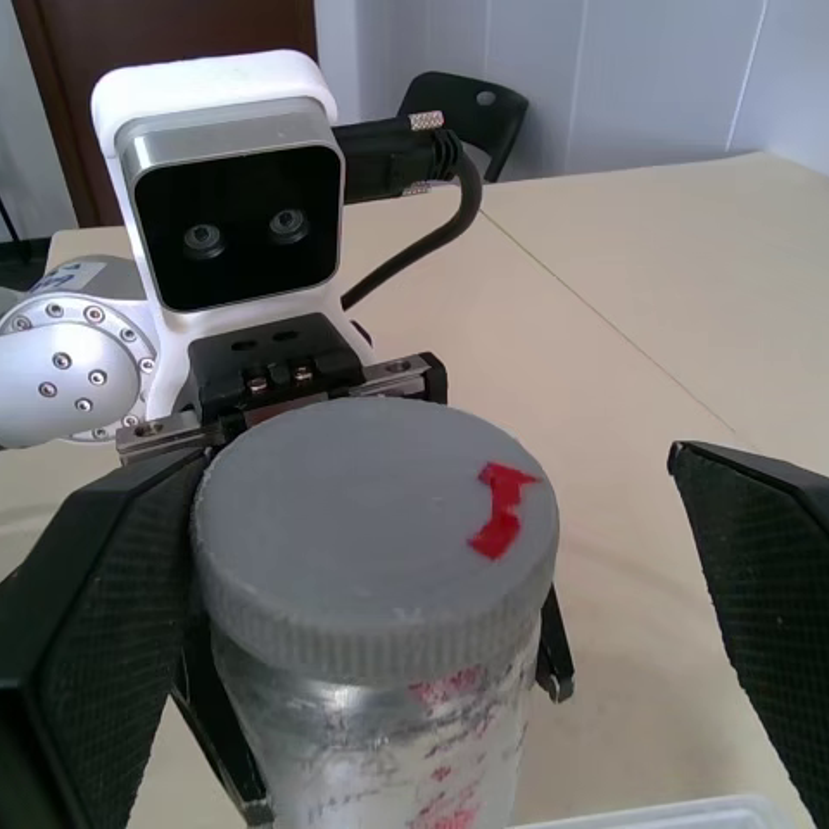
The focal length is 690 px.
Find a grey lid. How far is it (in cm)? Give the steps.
Location: (370, 537)
Edge pixels: (194, 540), (556, 540)
Apparent span = 556 - 194 = 362 px
Physical span ~ 4.3 cm
Distance = focal length * physical span / apparent span = 690 * 4.3 / 362 = 8.2 cm
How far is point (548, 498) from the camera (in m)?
0.086
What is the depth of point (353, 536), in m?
0.081
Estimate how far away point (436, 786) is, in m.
0.088
